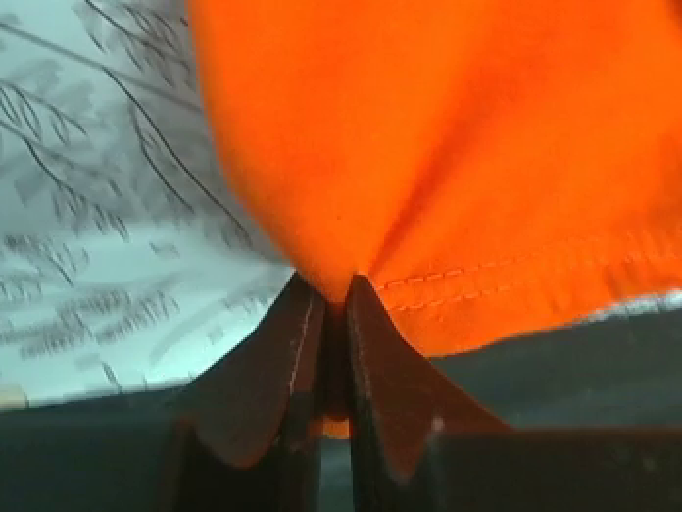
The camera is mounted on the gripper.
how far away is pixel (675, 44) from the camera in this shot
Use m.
About 0.16 metres.
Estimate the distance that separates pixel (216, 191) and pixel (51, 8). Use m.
Best guess: 0.05 metres.
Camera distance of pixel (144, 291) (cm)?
Looks like 17 centimetres.
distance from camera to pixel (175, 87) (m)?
Roughly 0.14 metres from the viewpoint.
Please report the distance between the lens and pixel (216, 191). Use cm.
About 16 centimetres from the camera.
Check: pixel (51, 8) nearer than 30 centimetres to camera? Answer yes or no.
Yes
